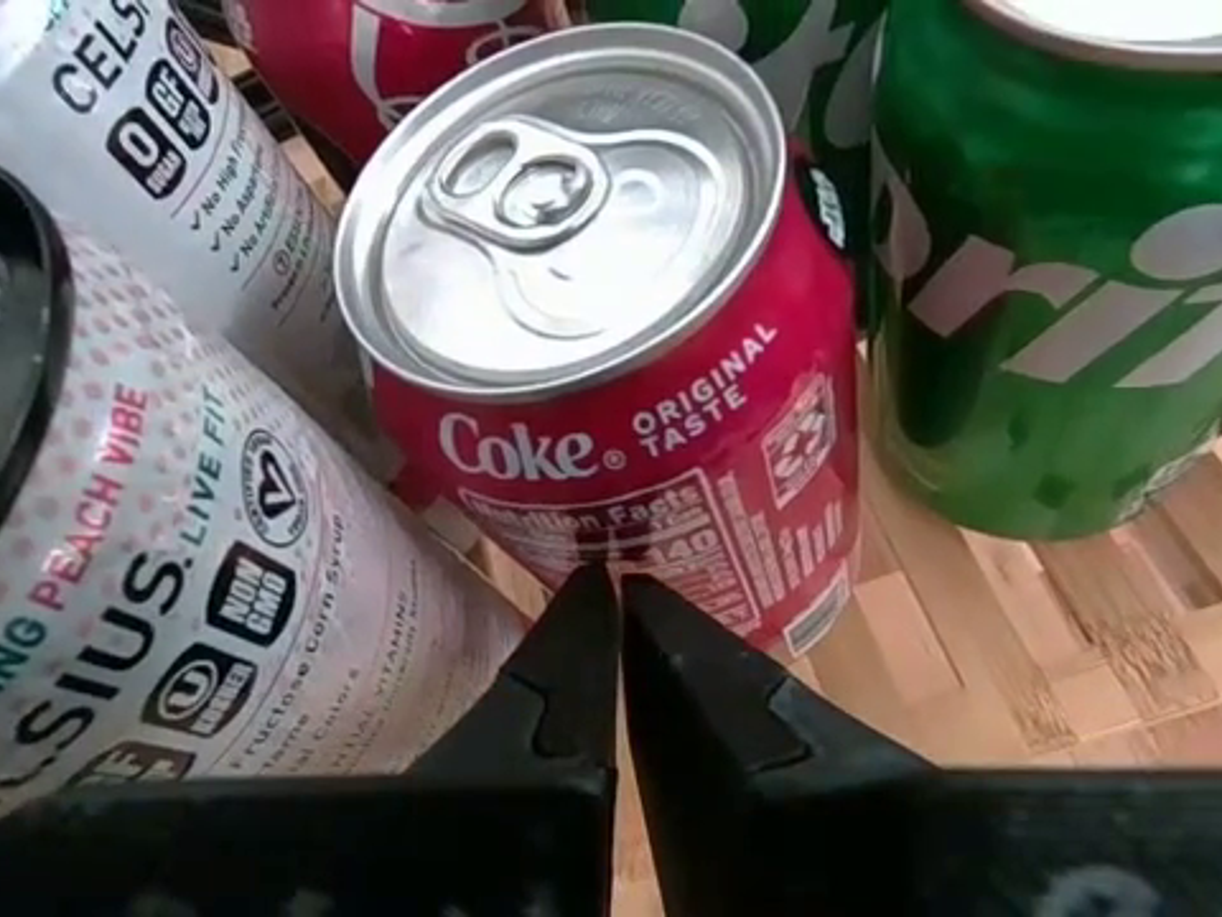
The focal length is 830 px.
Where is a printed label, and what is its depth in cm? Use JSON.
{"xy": [210, 622], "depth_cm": 6.7}
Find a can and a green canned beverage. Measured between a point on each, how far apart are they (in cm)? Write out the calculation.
Can: at (594, 278), depth ≈ 8.3 cm
Green canned beverage: at (1113, 166), depth ≈ 8.7 cm
Difference in the image plane ≈ 5.7 cm
Depth difference = 8.7 - 8.3 = 0.4 cm
Total distance = √(difference in the image plane² + depth difference²) = √(5.7² + 0.4²) = 5.7 cm
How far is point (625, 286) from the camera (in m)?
0.082
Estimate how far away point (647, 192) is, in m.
0.087
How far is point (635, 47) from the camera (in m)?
0.096
